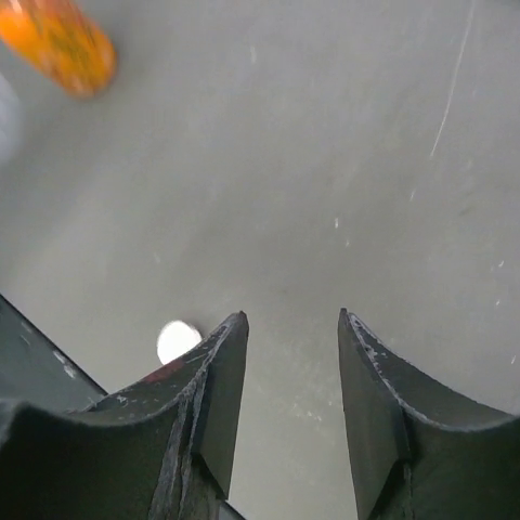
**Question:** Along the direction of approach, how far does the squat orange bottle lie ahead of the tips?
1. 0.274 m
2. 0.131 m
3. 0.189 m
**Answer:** 1

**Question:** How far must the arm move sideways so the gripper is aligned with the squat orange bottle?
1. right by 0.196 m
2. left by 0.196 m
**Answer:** 2

